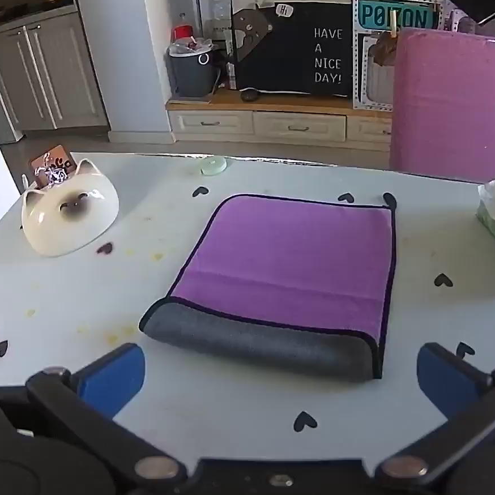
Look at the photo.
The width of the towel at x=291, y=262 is 30 cm.
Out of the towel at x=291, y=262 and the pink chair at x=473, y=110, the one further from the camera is the pink chair.
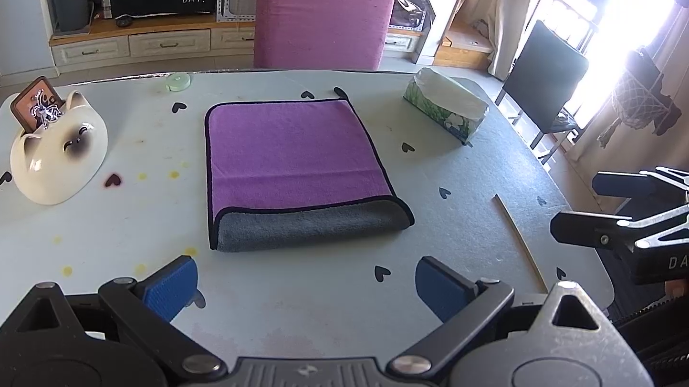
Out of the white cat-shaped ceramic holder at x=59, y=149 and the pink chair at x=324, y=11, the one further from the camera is the pink chair.
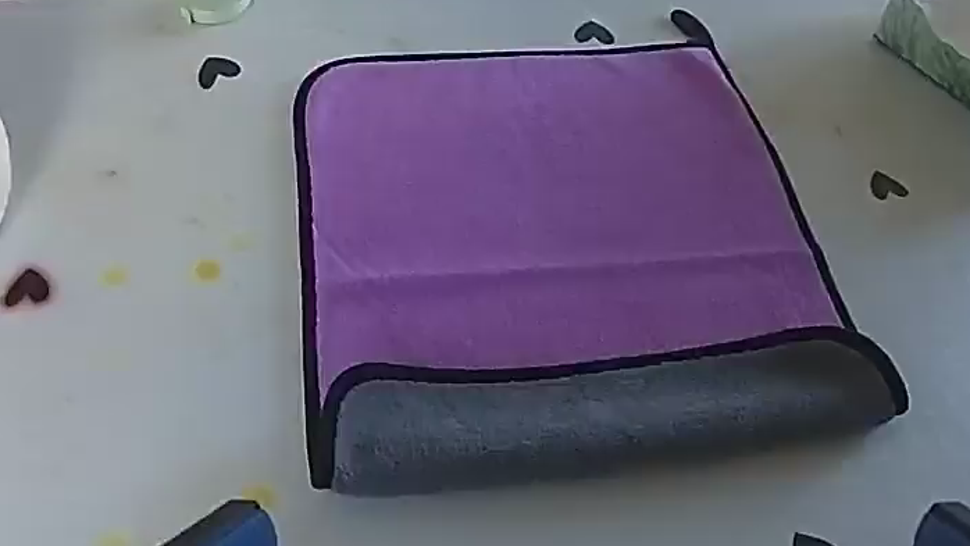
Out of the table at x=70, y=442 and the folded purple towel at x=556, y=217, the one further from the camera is the folded purple towel.
